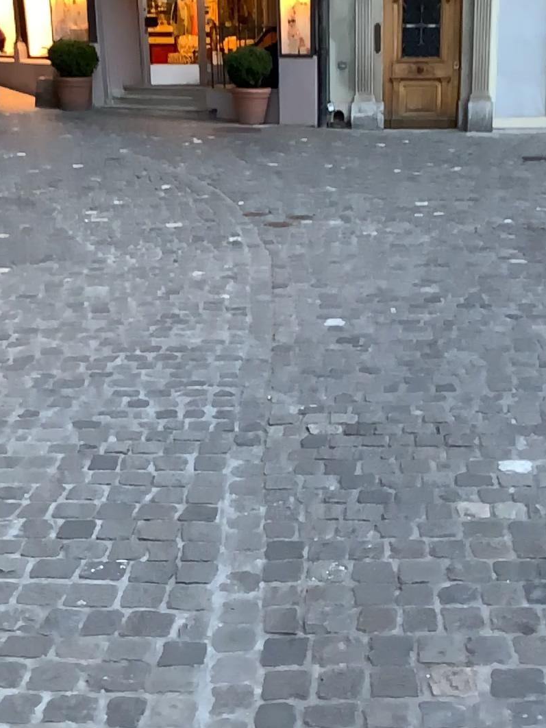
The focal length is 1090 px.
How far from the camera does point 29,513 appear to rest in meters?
3.01

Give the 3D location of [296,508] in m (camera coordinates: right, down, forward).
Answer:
(0.07, 0.40, 3.03)

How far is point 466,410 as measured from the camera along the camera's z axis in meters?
3.69

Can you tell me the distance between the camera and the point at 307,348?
14.5 ft

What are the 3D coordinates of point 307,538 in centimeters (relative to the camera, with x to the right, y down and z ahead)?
(9, 45, 285)

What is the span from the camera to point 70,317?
15.8 feet

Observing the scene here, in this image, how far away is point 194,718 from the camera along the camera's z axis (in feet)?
7.01

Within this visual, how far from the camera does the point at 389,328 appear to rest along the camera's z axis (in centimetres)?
466

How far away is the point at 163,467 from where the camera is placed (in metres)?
3.31

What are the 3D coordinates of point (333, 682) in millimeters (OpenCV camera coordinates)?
(122, 639, 2227)

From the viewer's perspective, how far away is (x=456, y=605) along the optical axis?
2.48 meters

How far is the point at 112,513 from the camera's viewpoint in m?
3.01
